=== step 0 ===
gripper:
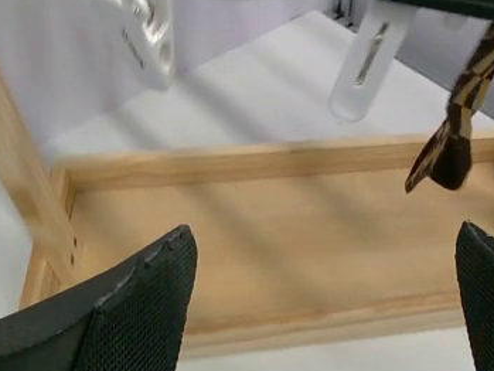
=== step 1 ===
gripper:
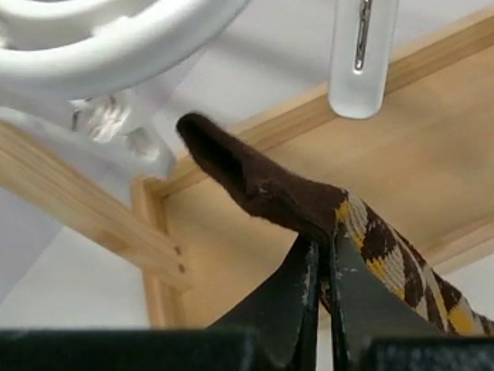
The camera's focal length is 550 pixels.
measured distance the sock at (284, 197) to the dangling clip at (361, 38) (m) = 0.045
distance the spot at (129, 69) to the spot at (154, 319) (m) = 0.465
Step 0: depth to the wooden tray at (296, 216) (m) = 0.655
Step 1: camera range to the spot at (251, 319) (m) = 0.086
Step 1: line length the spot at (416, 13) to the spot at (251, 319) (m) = 0.656
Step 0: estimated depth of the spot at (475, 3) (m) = 0.163
